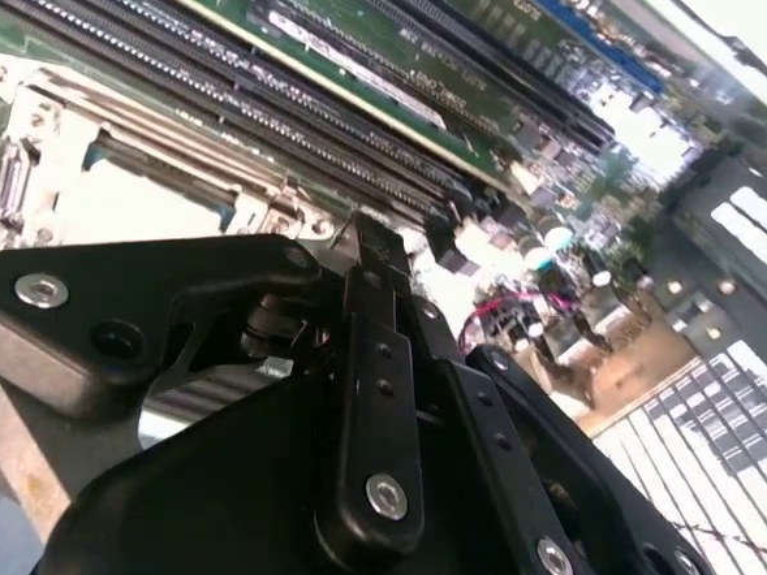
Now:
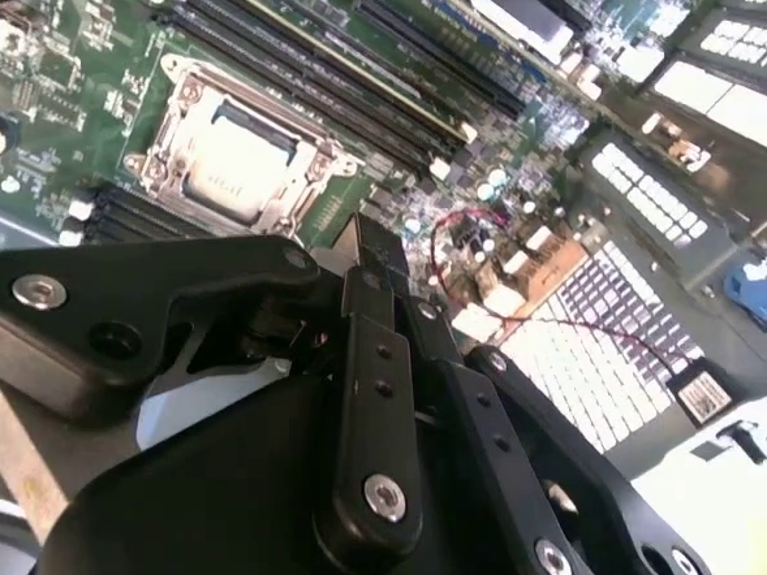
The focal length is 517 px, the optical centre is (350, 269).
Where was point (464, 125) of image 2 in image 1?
[514, 168]
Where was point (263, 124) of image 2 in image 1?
[174, 168]
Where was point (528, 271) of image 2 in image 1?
[590, 362]
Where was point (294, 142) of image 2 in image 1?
[231, 195]
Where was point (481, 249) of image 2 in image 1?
[524, 335]
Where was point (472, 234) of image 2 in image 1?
[512, 317]
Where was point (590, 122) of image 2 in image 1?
[705, 149]
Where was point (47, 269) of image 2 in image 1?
on the gripper
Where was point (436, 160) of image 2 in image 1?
[466, 222]
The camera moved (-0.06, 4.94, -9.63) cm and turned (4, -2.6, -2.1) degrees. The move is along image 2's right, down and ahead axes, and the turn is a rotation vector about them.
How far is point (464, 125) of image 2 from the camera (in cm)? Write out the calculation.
In image 1: (514, 168)
Lens distortion: small
Without the rotation = (514, 168) rotated by (-4, 2.6, 2.1) degrees = (541, 210)
Shift in y = 210 − 125 = 85 px
Pixels from centre = 210 − 269 = -59 px
Depth = (focal length × move down − pixels from centre × move ahead) / shift = (517 × 4.94 − (-59) × (-9.63)) / 85 = (2553.98 − 568.17) / 85 = 1985.81 / 85 = 23.4 cm
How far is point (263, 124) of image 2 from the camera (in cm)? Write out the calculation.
In image 1: (174, 168)
Lens distortion: small
Without the rotation = (174, 168) rotated by (-4, 2.6, 2.1) degrees = (205, 200)
Shift in y = 200 − 124 = 76 px
Pixels from centre = 200 − 269 = -69 px
Depth = (focal length × move down − pixels from centre × move ahead) / shift = (517 × 4.94 − (-69) × (-9.63)) / 76 = (2553.98 − 664.47) / 76 = 1889.51 / 76 = 24.9 cm
